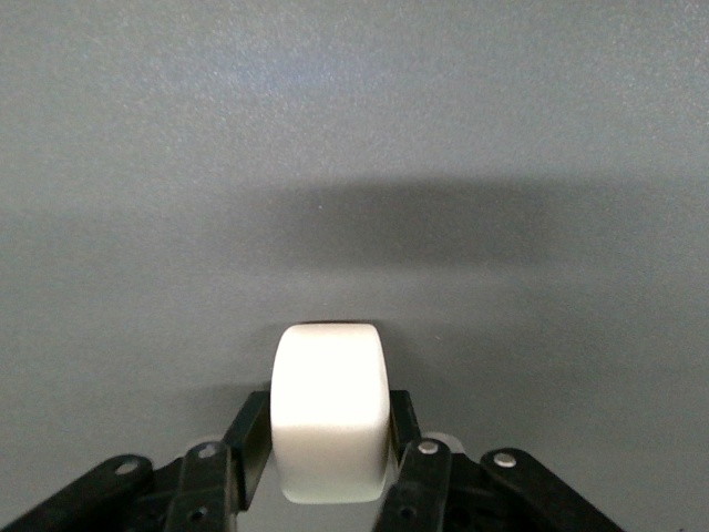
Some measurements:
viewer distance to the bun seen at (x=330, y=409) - 12.8 cm.
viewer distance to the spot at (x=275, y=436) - 12.9 cm.
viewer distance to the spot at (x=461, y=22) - 12.9 cm.
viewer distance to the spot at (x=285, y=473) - 13.3 cm.
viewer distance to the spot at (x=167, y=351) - 16.1 cm.
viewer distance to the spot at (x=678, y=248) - 14.6 cm.
